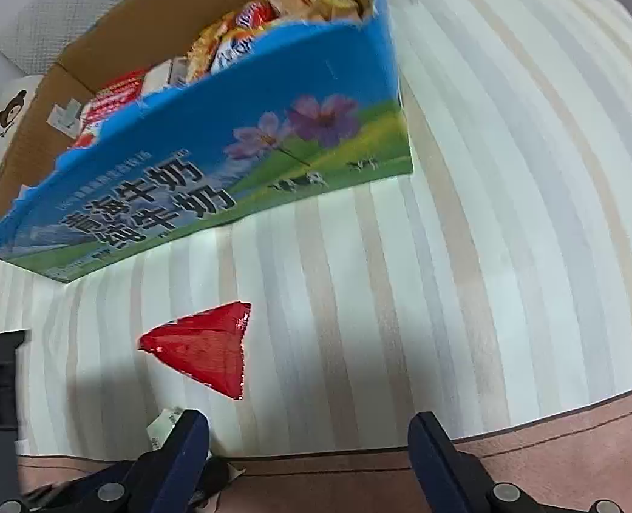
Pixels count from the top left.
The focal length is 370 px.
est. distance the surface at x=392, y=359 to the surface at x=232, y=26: 277 mm.
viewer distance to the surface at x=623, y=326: 143 mm.
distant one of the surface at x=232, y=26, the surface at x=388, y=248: The surface at x=232, y=26.
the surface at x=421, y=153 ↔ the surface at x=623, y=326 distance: 148 mm.
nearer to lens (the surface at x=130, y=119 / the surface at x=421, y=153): The surface at x=130, y=119.
